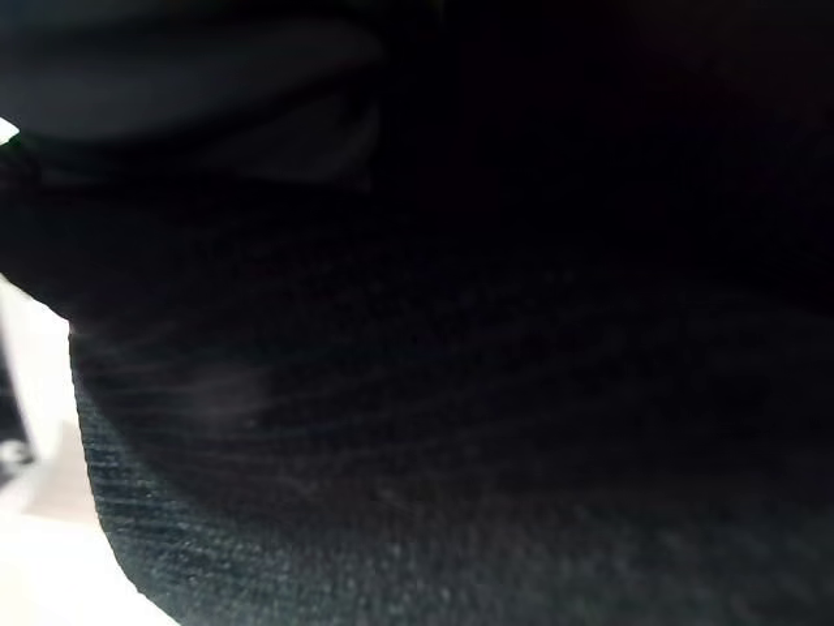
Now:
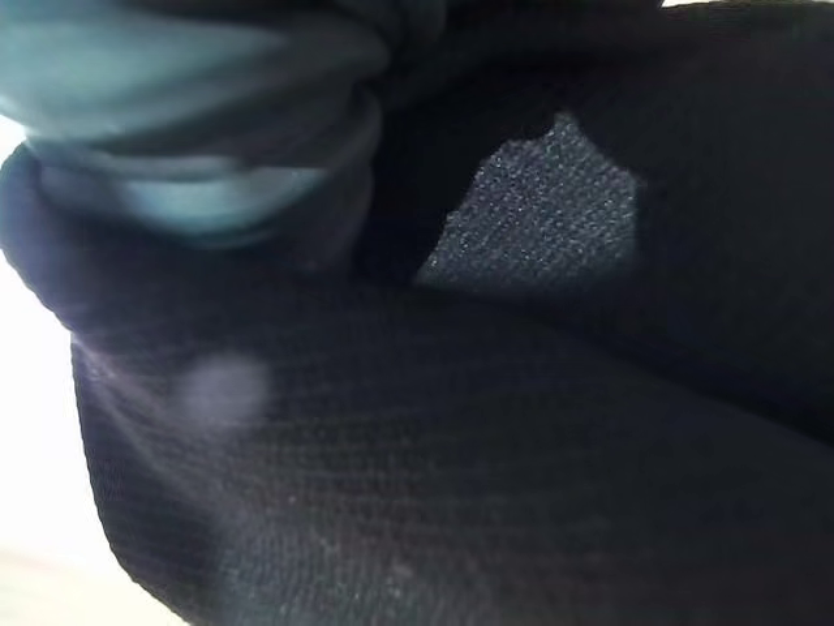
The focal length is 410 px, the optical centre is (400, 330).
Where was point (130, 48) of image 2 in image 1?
out of view
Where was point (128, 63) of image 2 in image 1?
out of view
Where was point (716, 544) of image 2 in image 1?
on the gripper
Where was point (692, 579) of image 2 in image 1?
on the gripper
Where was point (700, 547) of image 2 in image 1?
on the gripper
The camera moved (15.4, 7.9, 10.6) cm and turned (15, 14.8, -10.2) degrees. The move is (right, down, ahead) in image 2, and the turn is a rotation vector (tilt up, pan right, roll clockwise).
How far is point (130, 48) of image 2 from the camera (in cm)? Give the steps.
In image 1: out of view, so can't triangulate
Estimated depth ≈ 3.9 cm
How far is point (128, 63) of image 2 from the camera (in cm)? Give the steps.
In image 1: out of view, so can't triangulate
Estimated depth ≈ 4.0 cm
